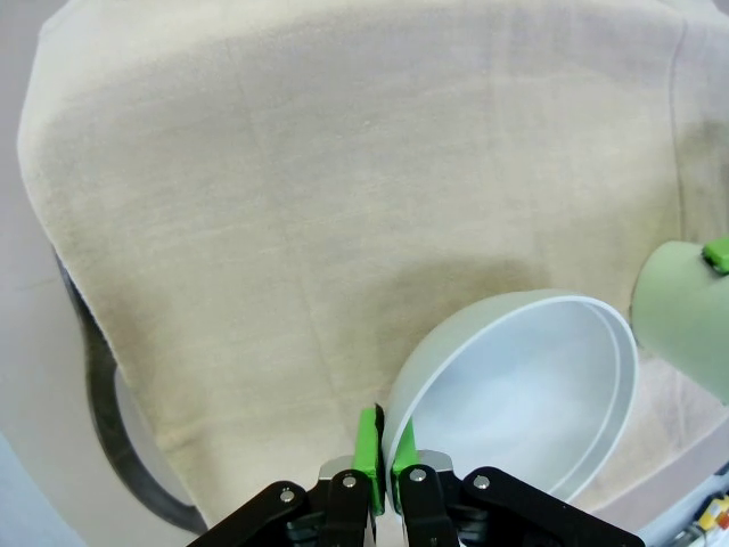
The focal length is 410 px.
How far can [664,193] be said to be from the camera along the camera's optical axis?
206mm

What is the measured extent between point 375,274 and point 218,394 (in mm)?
85

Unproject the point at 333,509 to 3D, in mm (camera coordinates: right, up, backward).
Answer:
(-6, -53, -87)

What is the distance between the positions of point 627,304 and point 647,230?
0.159 ft

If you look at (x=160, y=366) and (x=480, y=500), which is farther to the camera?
(x=160, y=366)

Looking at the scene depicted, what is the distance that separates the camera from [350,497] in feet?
0.298

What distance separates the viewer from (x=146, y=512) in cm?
17.9

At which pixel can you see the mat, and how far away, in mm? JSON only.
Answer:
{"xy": [286, 204], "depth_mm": 153}

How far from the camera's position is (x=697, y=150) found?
0.206 metres

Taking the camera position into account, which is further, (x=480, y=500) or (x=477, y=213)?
(x=477, y=213)

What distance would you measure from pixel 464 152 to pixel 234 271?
0.106 m

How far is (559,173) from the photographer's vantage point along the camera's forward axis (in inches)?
7.12

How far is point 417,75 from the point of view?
5.94 inches

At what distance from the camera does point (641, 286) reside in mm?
204

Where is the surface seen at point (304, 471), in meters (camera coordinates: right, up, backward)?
(-0.027, -0.096, -0.194)

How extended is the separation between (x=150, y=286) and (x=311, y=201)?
71 mm

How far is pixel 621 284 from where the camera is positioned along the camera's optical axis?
0.217 m
